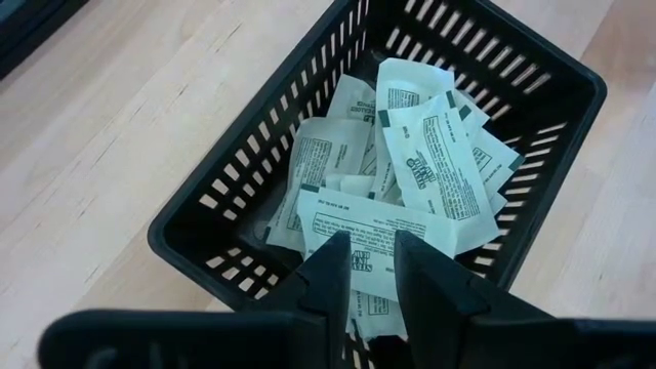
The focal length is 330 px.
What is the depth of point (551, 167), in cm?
13.1
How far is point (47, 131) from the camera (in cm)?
15.7
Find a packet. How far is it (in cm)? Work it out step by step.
Location: (438, 177)
Opposite edges: (414, 106), (463, 251)
Span in the image = sqrt((463 - 414)^2 + (251 - 106)^2) = 153 px
True span ≈ 6.0 cm
Distance from the camera = focal length * true span / span in the image = 330 * 6.0 / 153 = 12.9 cm
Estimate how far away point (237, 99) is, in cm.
17.3
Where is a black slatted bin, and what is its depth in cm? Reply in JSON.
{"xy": [538, 92], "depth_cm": 15.3}
